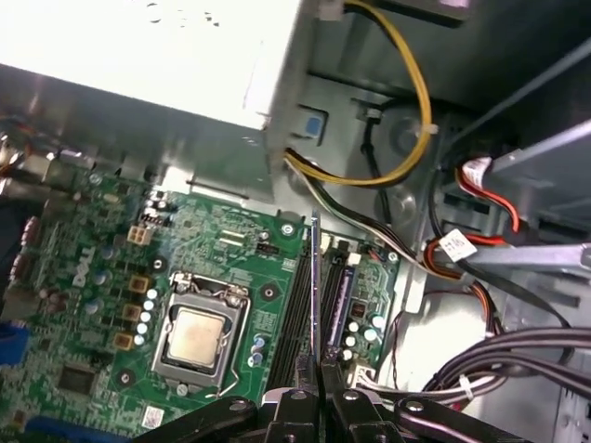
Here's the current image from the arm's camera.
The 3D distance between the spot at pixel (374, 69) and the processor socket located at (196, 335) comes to 0.21 meters.
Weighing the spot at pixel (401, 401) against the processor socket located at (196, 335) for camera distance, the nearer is the spot at pixel (401, 401).
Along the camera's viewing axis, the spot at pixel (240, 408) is 0.10 meters out.
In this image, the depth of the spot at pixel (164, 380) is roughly 0.23 meters.
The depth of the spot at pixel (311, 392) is 0.11 meters.
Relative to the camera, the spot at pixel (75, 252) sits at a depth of 0.24 meters.
